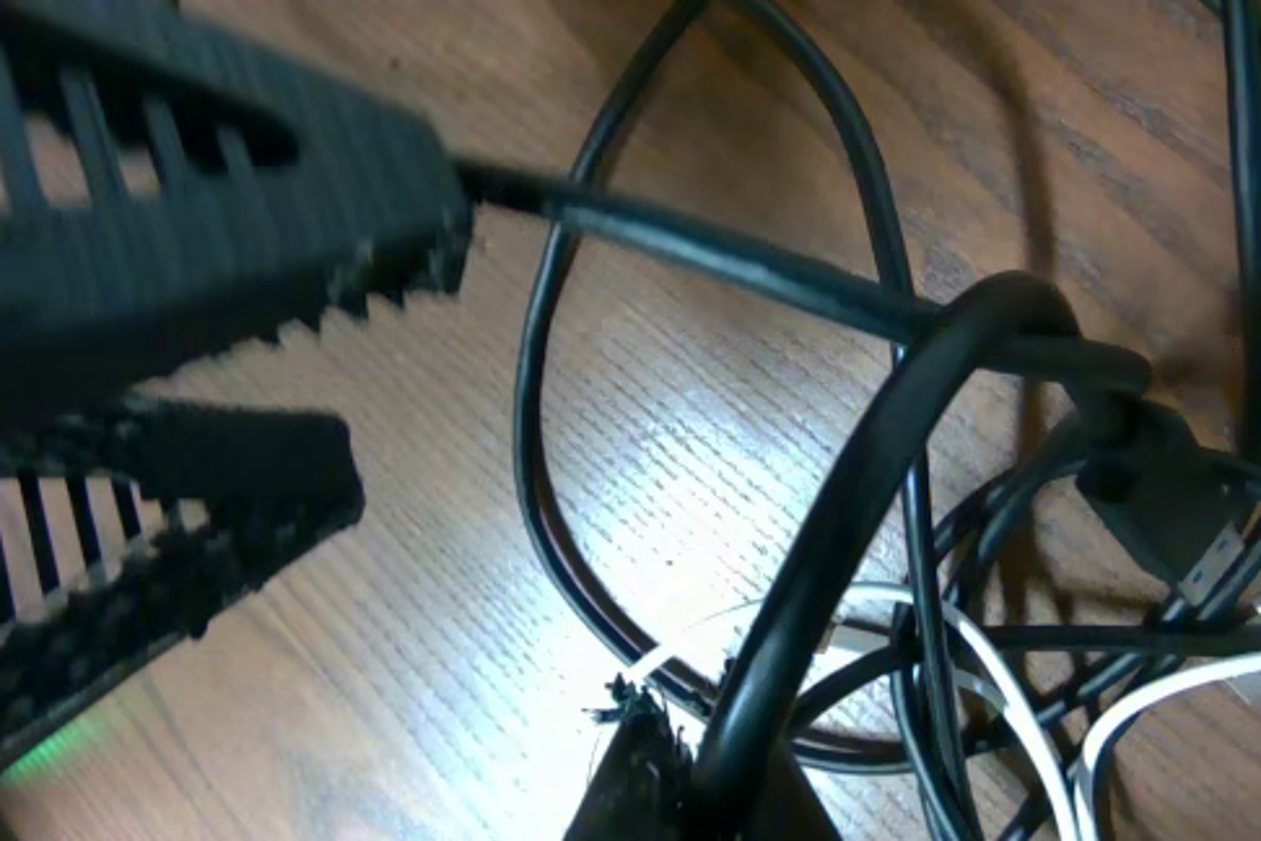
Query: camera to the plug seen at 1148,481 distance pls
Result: approximately 5.3 in
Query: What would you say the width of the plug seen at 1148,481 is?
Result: approximately 0.7 in
